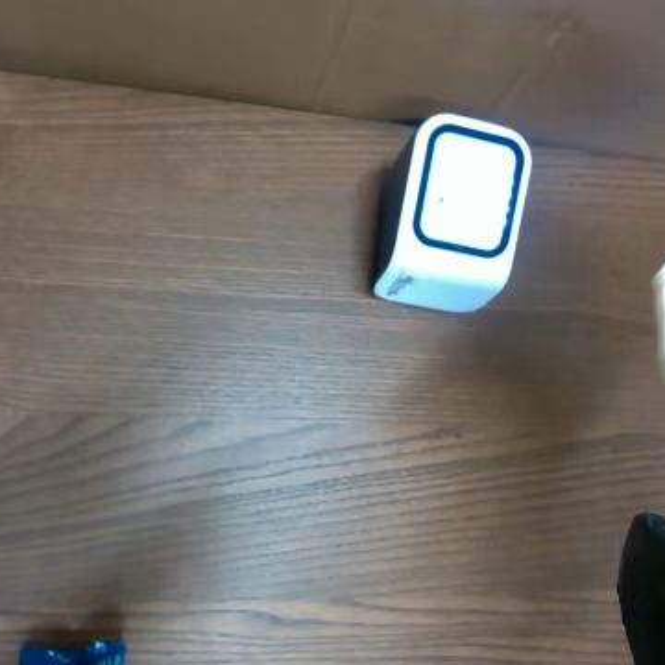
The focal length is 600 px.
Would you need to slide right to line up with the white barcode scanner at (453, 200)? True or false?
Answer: true
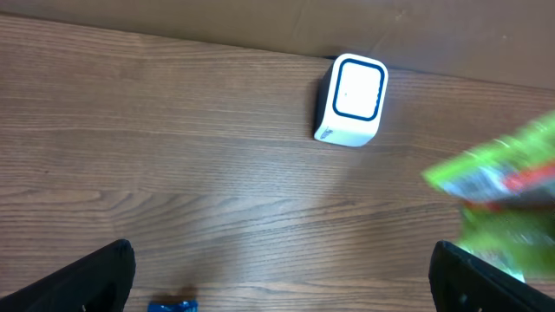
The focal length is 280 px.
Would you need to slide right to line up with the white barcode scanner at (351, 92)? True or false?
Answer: true
